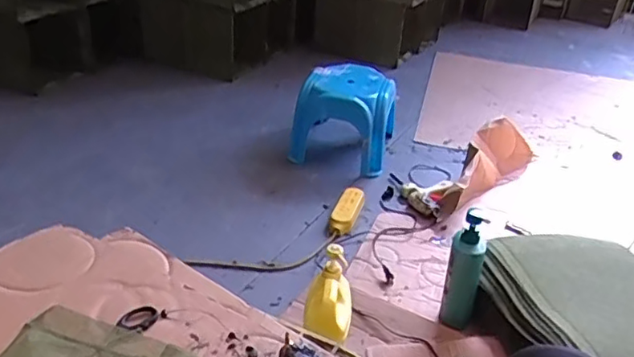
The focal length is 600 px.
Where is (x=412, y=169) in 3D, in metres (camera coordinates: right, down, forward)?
(0.279, -0.027, 1.735)

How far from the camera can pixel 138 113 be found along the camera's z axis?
1.92m

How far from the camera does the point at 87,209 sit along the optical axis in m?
1.45

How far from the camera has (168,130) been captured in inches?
72.34

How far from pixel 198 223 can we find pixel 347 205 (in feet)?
1.22

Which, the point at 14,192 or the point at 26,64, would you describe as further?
the point at 26,64

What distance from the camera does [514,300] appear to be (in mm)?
1103

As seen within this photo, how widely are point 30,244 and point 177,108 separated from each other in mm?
1223

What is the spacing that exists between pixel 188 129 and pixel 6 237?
63.2 centimetres

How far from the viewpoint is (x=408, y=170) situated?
171.5cm

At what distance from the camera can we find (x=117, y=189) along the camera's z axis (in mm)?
1515

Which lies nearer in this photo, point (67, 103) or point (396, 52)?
point (67, 103)

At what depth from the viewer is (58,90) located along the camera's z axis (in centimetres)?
210.4

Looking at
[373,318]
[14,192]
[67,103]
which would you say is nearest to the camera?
[373,318]

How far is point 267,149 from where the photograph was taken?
70.15 inches

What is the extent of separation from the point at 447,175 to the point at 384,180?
197 millimetres

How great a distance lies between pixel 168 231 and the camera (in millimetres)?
1423

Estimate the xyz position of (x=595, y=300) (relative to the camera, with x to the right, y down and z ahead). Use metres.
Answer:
(0.512, 0.223, 1.063)

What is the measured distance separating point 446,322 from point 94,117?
1275 mm

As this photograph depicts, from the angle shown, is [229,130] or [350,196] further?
[229,130]

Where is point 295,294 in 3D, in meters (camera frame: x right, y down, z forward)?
(-0.043, 0.240, 1.227)

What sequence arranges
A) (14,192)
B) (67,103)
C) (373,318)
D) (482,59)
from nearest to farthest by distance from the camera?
(373,318), (14,192), (67,103), (482,59)

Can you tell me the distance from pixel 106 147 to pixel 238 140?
371 mm
